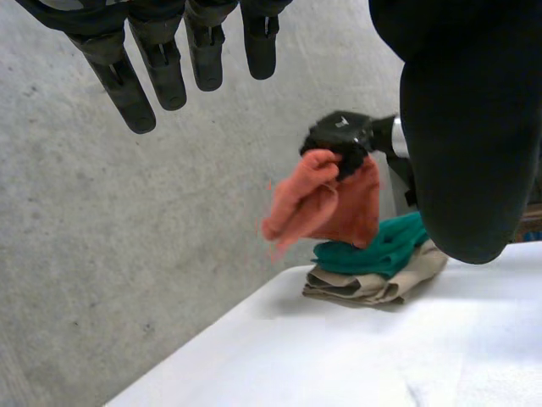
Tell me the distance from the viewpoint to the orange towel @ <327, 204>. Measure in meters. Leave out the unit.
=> 0.510
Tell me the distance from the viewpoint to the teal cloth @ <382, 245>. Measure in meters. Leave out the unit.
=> 0.575
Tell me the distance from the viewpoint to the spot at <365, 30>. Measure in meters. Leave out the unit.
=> 1.819
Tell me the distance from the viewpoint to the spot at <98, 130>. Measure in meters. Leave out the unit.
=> 0.672
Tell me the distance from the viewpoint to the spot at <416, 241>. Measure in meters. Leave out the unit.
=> 0.615
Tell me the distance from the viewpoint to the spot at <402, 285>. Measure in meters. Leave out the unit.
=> 0.517
